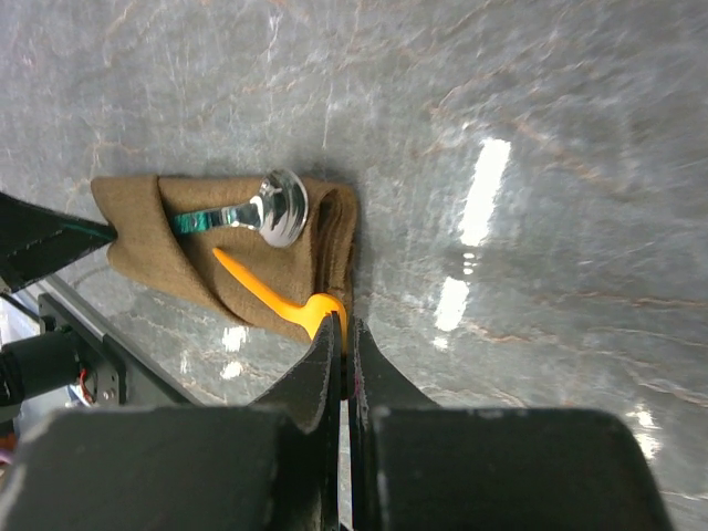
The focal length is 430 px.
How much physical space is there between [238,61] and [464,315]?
195mm

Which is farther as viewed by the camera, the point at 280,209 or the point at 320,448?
the point at 280,209

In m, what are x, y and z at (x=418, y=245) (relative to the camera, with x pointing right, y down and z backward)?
(0.032, -0.010, -0.205)

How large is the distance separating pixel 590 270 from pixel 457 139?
0.245ft

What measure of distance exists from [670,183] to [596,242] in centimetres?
3.0

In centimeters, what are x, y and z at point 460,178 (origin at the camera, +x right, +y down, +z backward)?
(4.7, -3.8, -18.6)

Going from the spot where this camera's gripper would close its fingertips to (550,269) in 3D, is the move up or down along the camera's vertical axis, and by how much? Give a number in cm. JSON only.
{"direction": "up", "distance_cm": 2.0}

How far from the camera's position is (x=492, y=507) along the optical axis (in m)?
0.03

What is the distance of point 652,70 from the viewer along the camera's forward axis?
14.0 cm

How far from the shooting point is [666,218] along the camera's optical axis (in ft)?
0.48

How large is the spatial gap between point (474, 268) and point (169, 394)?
31.3 centimetres

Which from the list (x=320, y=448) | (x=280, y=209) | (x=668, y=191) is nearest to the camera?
(x=320, y=448)

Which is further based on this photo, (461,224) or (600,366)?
(461,224)

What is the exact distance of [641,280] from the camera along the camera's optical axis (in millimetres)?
153

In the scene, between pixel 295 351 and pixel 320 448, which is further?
pixel 295 351

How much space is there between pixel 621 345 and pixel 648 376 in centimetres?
1.4

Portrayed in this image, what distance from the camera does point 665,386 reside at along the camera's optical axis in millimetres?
155

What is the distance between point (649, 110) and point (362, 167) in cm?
11.9

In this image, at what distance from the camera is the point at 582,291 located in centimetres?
16.5

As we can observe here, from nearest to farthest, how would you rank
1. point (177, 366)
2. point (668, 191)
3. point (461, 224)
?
point (668, 191)
point (461, 224)
point (177, 366)

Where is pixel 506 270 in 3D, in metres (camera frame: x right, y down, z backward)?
(0.065, 0.002, -0.182)

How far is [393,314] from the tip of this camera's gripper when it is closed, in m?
0.08

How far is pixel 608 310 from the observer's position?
161mm

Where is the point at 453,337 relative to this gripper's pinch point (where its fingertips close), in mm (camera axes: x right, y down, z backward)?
(49, 13, -54)

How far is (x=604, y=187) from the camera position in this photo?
15.5 cm

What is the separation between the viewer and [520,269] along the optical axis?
0.585 ft

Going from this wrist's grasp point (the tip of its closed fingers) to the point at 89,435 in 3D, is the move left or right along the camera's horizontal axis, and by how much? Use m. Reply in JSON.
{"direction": "left", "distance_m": 0.018}
